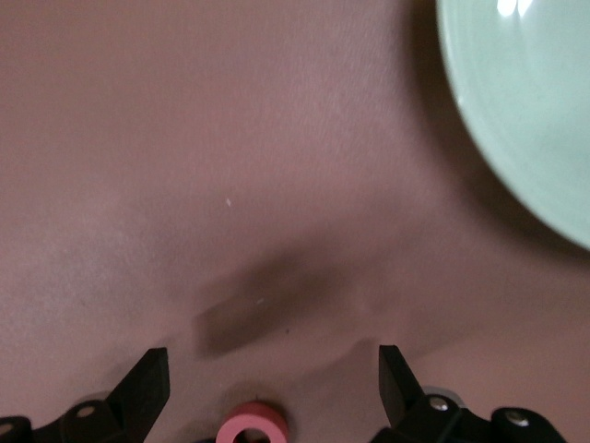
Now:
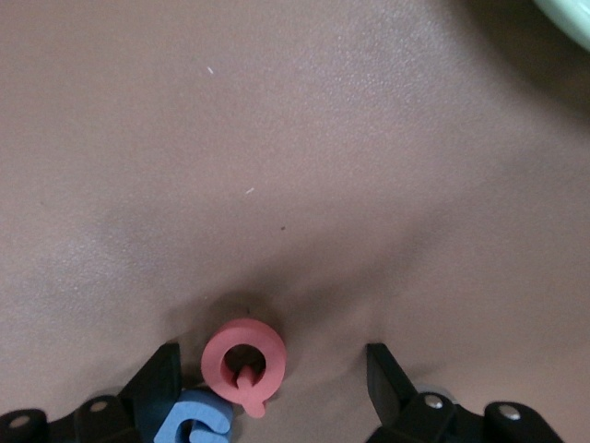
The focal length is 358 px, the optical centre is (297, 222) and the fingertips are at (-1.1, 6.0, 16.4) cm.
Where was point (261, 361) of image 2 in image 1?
[267, 440]
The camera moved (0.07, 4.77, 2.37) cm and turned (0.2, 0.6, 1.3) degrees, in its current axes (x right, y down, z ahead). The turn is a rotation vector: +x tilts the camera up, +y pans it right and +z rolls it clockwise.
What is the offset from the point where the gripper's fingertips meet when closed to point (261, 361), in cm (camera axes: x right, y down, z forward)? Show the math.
In image 1: (267, 440)
Lens distortion: small
Without the rotation = (267, 440) rotated by (-0.2, -0.6, -1.3) degrees = (268, 443)
Parallax in y = 443 - 361 = 82 px
Pixels from centre = 443 - 222 = 221 px
Depth = (focal length * move down - pixels from centre * move ahead) / parallax = (358 * 4.77 - 221 * 2.37) / 82 = (1707.66 - 523.77) / 82 = 1183.89 / 82 = 14.4 cm
Right of the camera = (x - centre x) * depth / focal length = (261 - 297) * 14.4 / 358 = -1.4 cm
Down from the camera = (y - centre y) * depth / focal length = (361 - 222) * 14.4 / 358 = 5.6 cm
From the fingertips = (right, down, depth) - fingertips = (-1.4, 5.6, 14.4) - (-1.1, 6.0, 16.4) = (-0.3, -0.4, -2.0) cm
Between the fingers? yes
